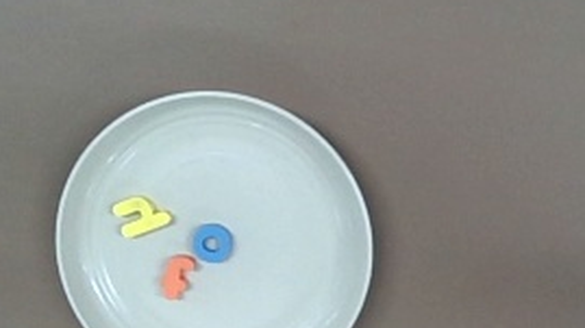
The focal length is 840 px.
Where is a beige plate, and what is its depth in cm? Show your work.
Pixel: (281, 303)
Opposite edges: (55, 245), (372, 245)
Apparent span = 372 - 55 = 317 px
True span ≈ 20.0 cm
Distance = focal length × true span / apparent span = 840 × 20.0 / 317 = 53.0 cm
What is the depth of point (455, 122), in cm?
53.1
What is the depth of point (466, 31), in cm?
51.8
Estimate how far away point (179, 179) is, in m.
0.538
